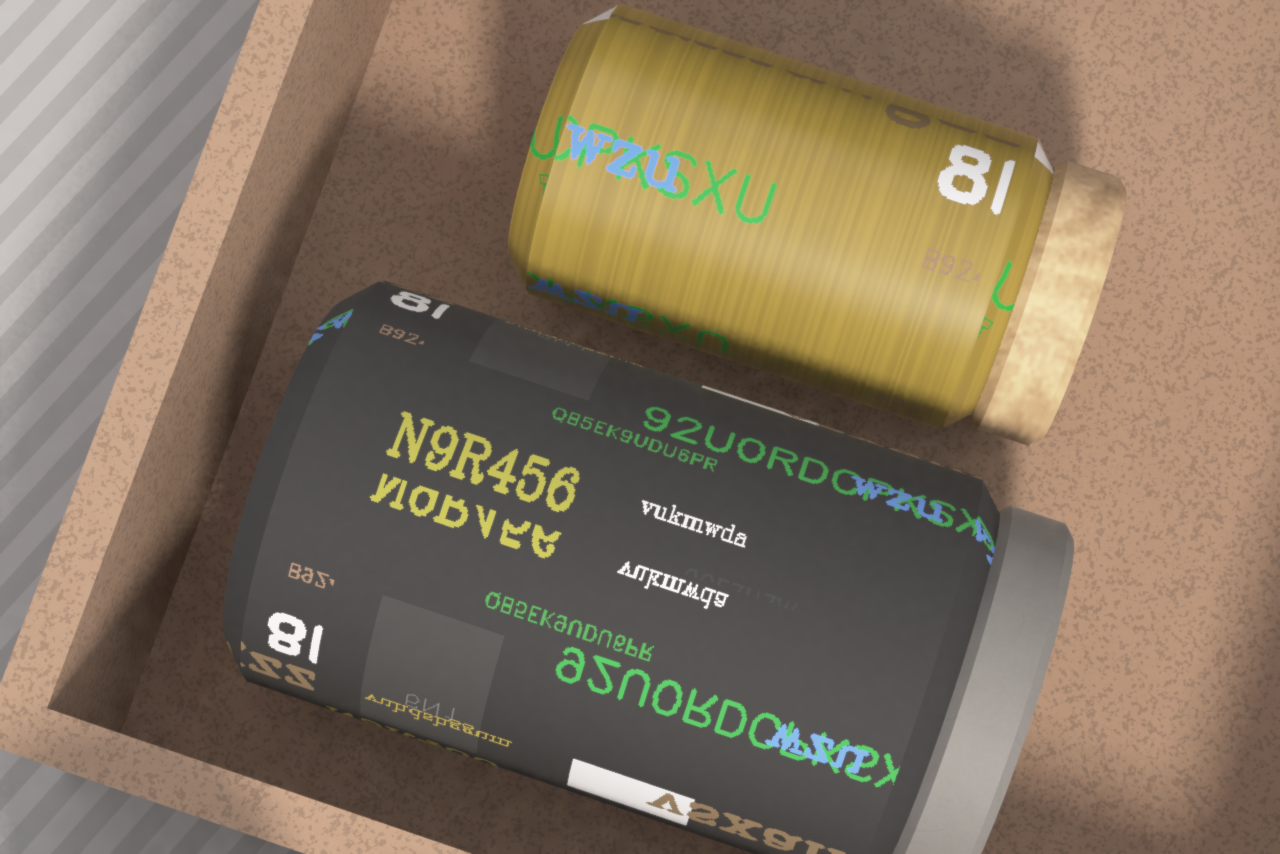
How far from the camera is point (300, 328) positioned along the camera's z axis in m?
0.60

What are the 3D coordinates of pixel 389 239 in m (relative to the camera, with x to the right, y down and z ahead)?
(-0.054, -0.040, 0.605)

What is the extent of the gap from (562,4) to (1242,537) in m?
0.19

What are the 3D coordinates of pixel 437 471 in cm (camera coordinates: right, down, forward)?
(-3.7, 0.8, 51.2)

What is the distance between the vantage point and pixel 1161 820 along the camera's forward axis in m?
0.58

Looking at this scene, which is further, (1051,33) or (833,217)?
(1051,33)

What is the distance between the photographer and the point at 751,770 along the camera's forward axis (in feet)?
1.68

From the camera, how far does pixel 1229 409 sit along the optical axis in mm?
598

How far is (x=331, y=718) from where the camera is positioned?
1.922 feet

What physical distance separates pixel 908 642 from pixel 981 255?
8.2 centimetres

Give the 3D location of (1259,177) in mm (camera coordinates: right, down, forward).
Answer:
(134, -54, 607)

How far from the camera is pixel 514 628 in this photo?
0.51 meters

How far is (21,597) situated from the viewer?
59.4 cm

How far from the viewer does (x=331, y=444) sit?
512 millimetres

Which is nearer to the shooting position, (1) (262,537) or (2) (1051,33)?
(1) (262,537)

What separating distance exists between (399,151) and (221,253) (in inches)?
3.33

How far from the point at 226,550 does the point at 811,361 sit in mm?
132

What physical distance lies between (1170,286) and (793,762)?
15.6 centimetres

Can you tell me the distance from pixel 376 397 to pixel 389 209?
9.9 centimetres

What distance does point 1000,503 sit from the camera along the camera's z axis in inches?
23.39
